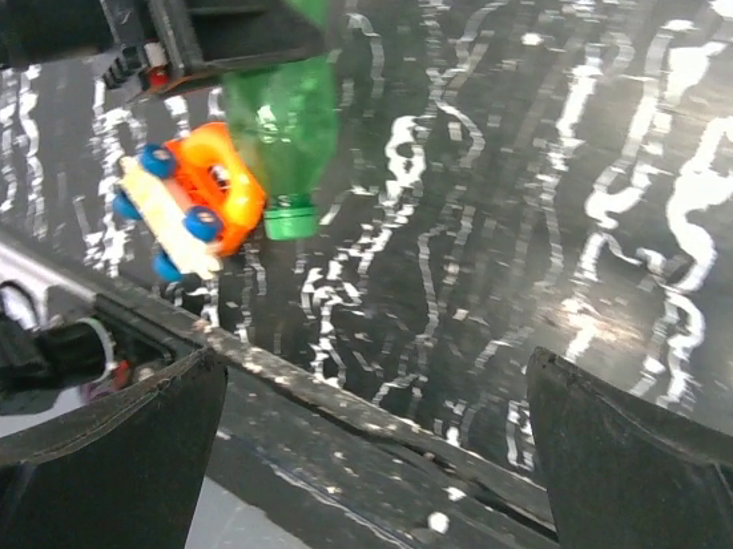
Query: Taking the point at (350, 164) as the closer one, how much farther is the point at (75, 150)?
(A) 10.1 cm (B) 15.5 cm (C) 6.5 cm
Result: (B) 15.5 cm
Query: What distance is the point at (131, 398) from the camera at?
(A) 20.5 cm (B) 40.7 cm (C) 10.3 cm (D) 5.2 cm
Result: (C) 10.3 cm
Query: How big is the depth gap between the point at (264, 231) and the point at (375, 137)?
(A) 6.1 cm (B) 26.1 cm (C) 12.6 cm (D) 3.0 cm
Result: (A) 6.1 cm
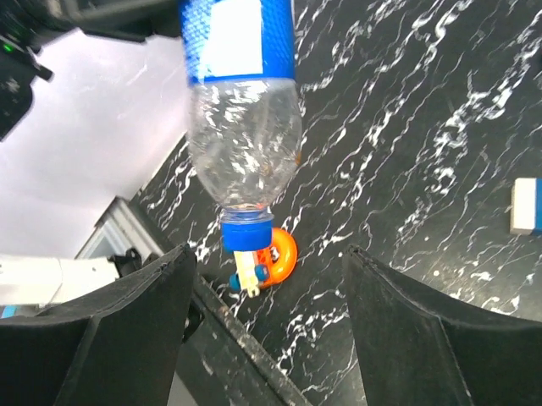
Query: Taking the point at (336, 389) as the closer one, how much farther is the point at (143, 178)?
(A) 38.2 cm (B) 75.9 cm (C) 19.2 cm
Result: (A) 38.2 cm
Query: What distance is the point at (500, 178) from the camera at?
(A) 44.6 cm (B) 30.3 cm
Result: (A) 44.6 cm
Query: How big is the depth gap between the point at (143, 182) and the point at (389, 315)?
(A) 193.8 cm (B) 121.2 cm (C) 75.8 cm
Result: (C) 75.8 cm
